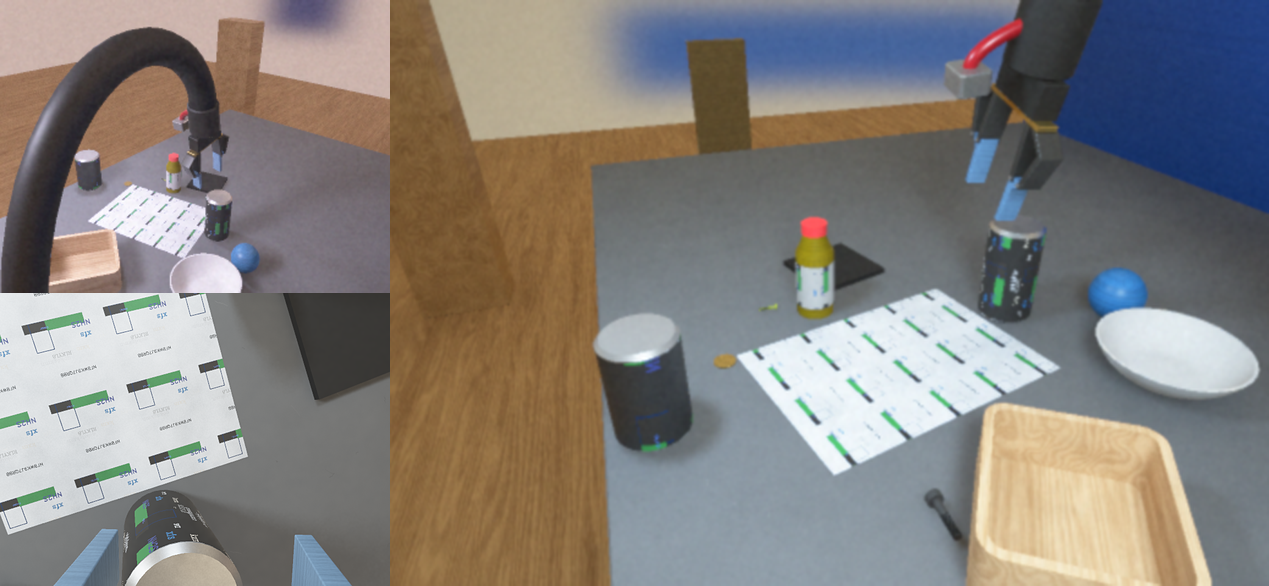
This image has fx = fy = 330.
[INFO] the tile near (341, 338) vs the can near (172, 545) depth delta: 5.0 in
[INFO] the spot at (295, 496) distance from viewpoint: 12.3 in
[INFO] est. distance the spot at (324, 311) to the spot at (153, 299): 5.9 in
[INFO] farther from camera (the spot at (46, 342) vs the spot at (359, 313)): the spot at (359, 313)
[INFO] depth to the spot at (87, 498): 10.9 in
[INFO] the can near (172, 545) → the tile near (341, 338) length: 9.5 in
